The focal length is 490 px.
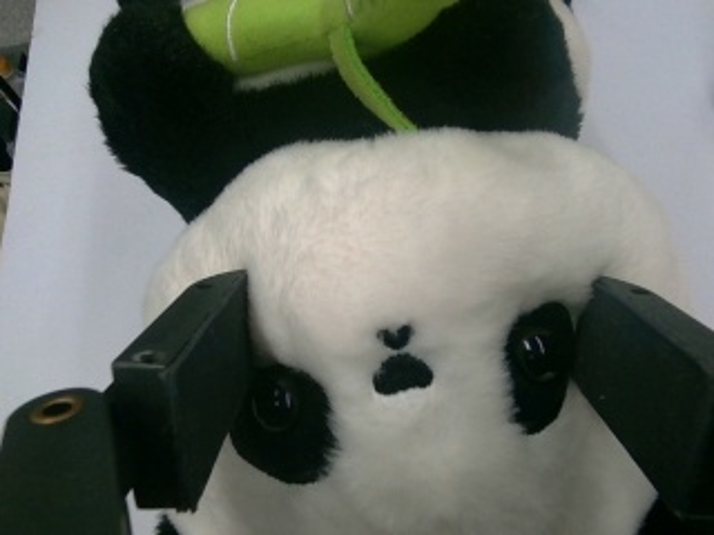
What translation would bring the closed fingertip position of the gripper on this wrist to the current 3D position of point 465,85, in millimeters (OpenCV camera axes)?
(16, -51, 6)

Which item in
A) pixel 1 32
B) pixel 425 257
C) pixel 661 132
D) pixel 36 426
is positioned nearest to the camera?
pixel 36 426

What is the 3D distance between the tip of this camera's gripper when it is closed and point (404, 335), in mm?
30

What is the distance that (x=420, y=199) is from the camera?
3.25 inches

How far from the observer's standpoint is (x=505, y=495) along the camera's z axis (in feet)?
0.284

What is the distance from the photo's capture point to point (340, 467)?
87 millimetres

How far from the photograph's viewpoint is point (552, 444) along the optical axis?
9.0 centimetres

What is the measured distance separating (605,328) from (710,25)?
0.888 feet

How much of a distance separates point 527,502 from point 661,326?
4.0 cm

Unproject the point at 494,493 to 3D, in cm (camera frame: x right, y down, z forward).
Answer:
(2.5, 4.1, 8.6)

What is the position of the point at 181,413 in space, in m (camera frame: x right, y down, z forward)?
(-0.023, 0.019, 0.064)

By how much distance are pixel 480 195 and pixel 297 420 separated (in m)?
0.052

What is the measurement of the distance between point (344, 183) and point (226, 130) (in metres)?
0.051

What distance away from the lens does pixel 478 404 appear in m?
0.086

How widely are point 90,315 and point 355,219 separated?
0.161m

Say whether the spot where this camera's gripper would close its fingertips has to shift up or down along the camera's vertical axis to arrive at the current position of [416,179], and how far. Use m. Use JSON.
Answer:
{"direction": "up", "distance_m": 0.022}

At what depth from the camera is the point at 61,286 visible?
20.5 cm

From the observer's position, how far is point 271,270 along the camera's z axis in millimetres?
88

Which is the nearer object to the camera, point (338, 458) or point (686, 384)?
point (686, 384)

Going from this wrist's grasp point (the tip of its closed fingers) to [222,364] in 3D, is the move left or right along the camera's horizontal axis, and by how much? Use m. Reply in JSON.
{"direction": "left", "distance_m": 0.032}

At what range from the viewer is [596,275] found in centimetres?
9.0

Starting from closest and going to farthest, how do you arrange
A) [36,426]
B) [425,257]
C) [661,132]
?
1. [36,426]
2. [425,257]
3. [661,132]

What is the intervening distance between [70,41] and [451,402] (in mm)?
301

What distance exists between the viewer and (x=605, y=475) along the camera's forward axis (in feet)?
0.295

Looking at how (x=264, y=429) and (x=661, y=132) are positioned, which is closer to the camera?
(x=264, y=429)

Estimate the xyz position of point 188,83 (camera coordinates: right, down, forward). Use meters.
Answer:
(-0.041, -0.045, 0.118)

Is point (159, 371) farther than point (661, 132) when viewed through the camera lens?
No
